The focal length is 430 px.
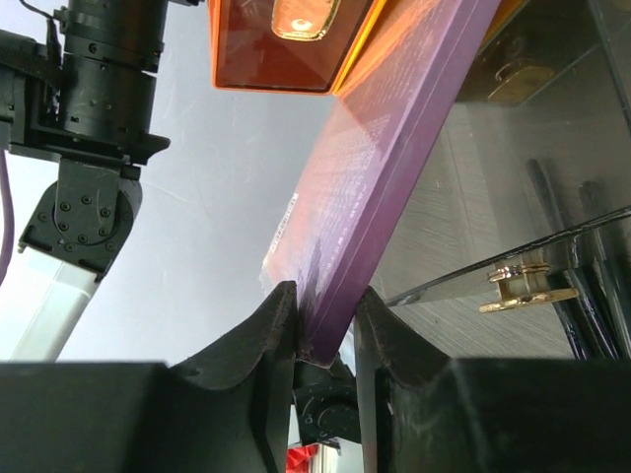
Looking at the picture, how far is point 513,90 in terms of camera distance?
0.284m

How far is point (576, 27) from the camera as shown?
251 mm

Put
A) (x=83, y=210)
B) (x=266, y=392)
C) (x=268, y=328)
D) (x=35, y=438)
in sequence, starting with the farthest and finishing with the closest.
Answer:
(x=83, y=210) → (x=268, y=328) → (x=266, y=392) → (x=35, y=438)

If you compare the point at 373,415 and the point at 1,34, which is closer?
the point at 373,415

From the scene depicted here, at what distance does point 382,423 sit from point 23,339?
1.063 feet

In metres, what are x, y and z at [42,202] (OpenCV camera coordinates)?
(-0.179, -0.022, 0.286)

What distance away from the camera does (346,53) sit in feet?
0.771

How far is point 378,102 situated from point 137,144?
0.674 feet

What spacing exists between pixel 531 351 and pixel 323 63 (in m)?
0.247

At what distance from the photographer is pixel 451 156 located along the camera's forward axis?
0.399 meters

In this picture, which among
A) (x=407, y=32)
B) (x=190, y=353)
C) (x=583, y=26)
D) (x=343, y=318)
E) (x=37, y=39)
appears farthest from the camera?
(x=190, y=353)

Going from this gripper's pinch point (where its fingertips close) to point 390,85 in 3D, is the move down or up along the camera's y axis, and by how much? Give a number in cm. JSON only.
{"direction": "up", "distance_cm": 7.1}

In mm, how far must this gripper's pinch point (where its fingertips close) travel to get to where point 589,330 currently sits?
198

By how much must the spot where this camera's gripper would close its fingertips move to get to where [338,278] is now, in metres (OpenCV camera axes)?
(0.003, -0.008, -0.028)

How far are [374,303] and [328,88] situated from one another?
0.584 feet

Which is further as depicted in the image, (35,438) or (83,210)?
(83,210)

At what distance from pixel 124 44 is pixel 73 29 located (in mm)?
29

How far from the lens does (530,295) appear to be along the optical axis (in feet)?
0.546

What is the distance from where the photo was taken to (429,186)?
43.8 cm

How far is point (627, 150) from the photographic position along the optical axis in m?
0.231

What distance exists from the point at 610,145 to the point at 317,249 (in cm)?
20.3

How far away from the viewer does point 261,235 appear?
70.3cm

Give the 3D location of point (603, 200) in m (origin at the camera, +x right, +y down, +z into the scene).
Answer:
(0.173, -0.022, 0.247)

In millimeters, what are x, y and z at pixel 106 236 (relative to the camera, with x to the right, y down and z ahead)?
(-143, 0, 298)

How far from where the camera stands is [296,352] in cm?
12.5

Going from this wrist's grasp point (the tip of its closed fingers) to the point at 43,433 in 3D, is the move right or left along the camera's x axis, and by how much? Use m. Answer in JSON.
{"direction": "left", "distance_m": 0.023}

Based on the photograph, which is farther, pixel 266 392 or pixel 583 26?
pixel 583 26
